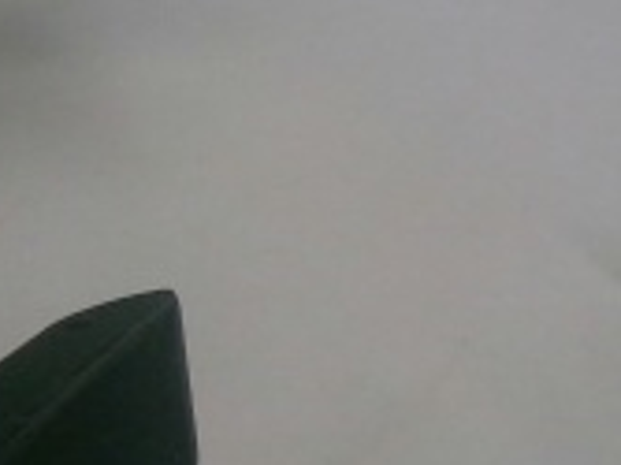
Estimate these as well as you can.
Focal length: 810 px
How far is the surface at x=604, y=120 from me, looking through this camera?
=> 25.4 centimetres.
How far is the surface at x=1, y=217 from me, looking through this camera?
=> 29.4 centimetres.
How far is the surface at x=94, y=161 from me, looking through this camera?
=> 30.7 centimetres.
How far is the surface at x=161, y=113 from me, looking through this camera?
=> 32.2 centimetres.
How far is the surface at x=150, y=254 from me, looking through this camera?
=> 26.0 centimetres.
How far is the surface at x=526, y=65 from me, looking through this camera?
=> 29.0 centimetres.
